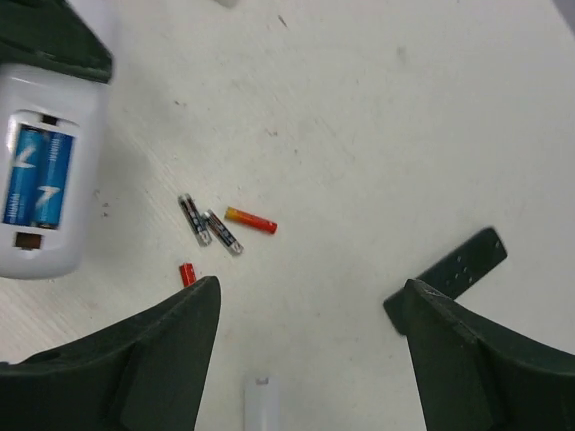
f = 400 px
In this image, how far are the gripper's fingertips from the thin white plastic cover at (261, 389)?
The thin white plastic cover at (261, 389) lies roughly 7.9 inches from the fingertips.
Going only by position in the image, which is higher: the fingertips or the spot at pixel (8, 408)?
In the image, the fingertips appear higher than the spot at pixel (8, 408).
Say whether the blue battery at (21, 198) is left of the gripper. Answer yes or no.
Yes.
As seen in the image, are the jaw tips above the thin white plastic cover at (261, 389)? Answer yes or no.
Yes.
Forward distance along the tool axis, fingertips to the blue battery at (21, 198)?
Counting only the direction the gripper points, the blue battery at (21, 198) is ahead of the jaw tips by 1.7 inches.
